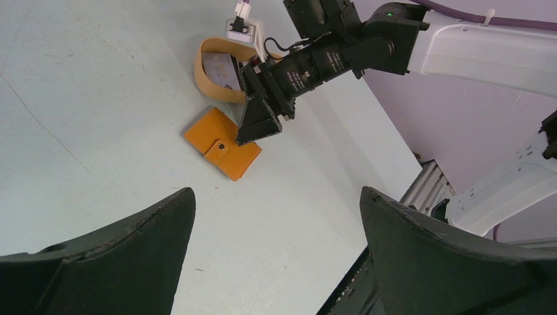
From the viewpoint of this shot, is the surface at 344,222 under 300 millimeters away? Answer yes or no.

No.

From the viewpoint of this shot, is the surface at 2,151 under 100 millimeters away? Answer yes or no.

No.

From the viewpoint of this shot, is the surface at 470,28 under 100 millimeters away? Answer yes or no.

No.

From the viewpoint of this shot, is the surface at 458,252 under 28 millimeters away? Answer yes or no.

No.

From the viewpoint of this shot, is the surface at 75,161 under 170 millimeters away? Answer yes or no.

No.

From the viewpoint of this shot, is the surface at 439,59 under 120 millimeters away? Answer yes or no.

No.

